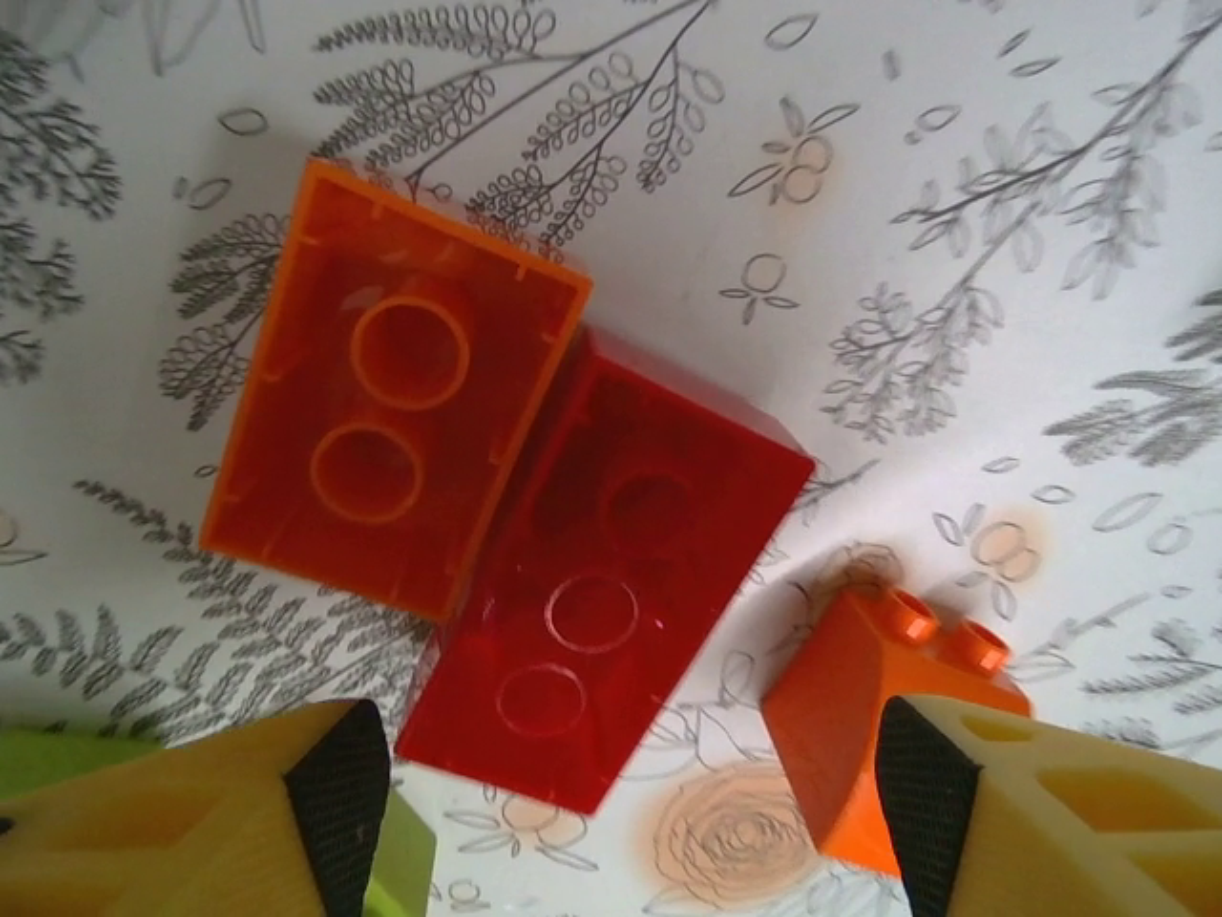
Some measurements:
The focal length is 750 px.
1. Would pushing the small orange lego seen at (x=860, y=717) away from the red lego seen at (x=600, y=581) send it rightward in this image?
Yes
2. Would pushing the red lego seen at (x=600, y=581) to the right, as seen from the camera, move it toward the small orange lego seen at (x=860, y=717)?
Yes
